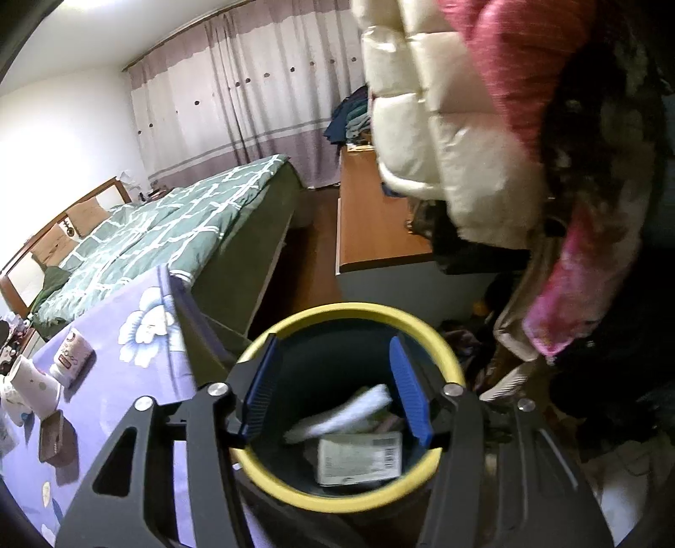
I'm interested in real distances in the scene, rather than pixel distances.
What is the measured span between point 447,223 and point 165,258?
2.950 feet

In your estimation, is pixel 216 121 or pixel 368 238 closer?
pixel 368 238

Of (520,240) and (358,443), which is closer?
(520,240)

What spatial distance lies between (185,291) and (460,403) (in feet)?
1.648

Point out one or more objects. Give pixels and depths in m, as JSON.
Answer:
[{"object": "barcode", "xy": [359, 459], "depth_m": 0.277}, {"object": "wooden desk", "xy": [379, 227], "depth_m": 0.699}]

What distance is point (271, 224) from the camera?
1376 mm

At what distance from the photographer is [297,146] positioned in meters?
2.507

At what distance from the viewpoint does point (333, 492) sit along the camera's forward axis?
0.836 ft

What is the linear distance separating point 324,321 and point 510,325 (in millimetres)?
234

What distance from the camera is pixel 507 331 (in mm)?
268

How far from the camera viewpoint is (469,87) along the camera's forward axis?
0.145 m

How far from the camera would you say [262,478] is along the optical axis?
6.19 inches

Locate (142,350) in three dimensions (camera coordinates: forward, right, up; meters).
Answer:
(0.235, -0.226, -0.088)

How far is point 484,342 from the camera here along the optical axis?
570 millimetres

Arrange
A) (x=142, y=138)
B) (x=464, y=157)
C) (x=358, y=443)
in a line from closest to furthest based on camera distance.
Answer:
(x=464, y=157), (x=358, y=443), (x=142, y=138)

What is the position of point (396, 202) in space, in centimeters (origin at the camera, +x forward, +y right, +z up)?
(81.9, 20.5, 24.5)

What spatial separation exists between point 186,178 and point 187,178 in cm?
1.2

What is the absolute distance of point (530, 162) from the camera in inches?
5.71
